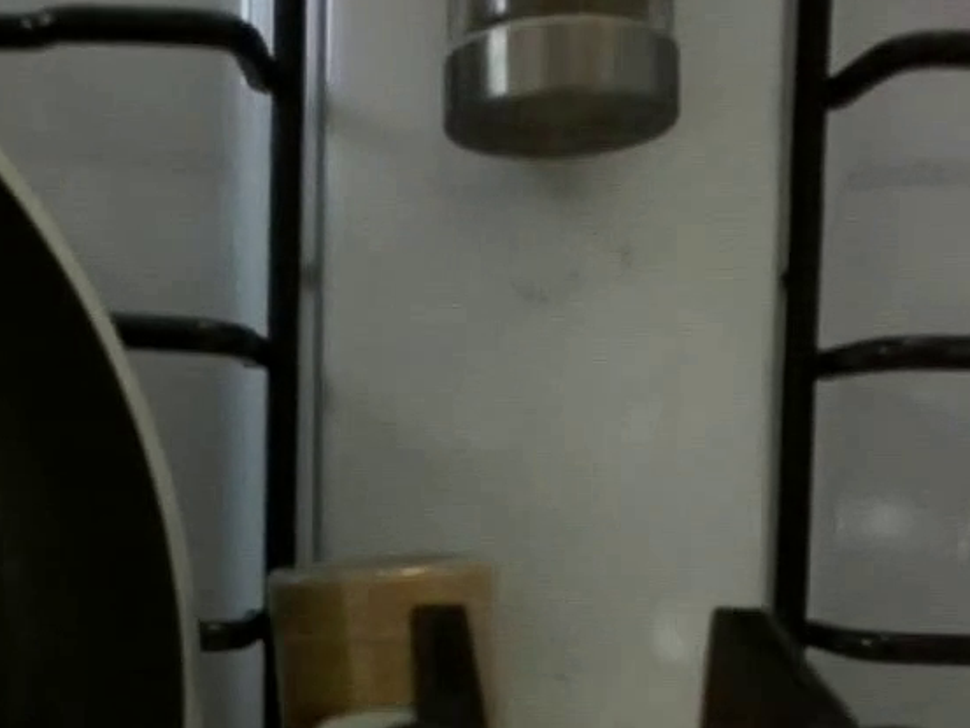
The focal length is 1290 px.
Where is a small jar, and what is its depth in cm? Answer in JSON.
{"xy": [562, 79], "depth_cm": 23.3}
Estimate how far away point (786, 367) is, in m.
0.280
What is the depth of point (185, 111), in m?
0.277
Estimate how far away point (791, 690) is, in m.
0.141
